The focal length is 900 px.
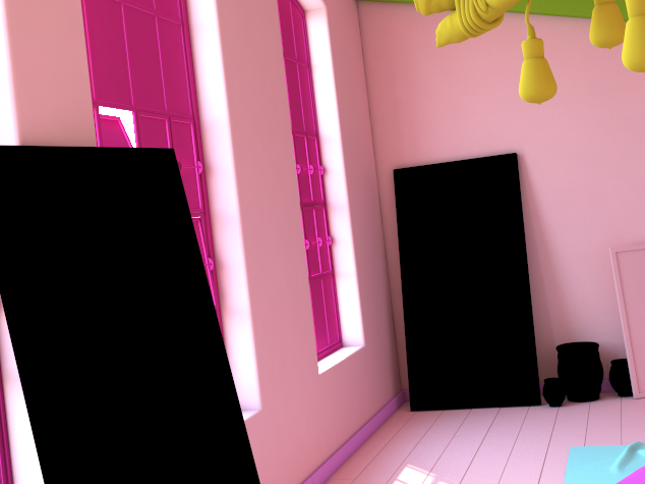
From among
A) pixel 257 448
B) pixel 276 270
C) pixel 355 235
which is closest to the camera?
pixel 257 448

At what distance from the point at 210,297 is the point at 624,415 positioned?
4338 millimetres

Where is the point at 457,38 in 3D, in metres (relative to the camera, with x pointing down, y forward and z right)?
(-0.61, 2.69, 0.41)

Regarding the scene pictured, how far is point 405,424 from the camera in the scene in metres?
7.71

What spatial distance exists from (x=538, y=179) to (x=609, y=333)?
149cm

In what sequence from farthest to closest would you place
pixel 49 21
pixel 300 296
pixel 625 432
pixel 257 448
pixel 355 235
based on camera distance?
pixel 355 235 > pixel 625 432 > pixel 300 296 > pixel 257 448 > pixel 49 21

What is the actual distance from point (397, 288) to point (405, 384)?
0.91 meters

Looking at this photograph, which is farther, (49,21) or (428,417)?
(428,417)

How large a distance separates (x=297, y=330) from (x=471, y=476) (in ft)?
4.91

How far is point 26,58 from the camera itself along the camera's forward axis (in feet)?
11.6

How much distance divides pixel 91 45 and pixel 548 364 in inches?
211

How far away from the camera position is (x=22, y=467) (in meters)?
3.53

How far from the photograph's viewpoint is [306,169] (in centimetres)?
724

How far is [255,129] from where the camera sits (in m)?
5.78

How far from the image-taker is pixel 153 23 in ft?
16.6

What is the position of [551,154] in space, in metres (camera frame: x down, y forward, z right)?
(-0.79, 8.09, 2.06)

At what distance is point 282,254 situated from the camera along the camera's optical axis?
6010 mm

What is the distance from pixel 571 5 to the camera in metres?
7.83

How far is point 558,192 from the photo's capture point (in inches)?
319

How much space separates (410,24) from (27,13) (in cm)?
535

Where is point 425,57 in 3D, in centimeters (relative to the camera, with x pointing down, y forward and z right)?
(-172, 839, 97)

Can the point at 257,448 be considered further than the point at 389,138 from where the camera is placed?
No

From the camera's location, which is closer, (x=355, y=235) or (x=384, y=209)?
(x=355, y=235)
